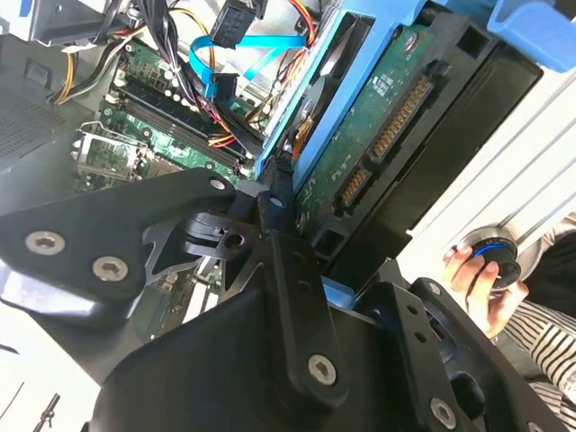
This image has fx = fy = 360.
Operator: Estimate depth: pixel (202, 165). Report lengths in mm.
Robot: I'd estimate 403 mm.
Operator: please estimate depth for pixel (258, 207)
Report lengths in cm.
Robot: The depth is 11.6 cm.
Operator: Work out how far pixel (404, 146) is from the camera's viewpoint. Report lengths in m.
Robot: That's 0.095 m.
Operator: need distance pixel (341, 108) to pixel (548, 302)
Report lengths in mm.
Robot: Looks like 807 mm.
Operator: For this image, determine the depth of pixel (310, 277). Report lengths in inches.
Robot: It's about 3.4 in away.
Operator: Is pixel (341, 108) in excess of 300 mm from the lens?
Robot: No.
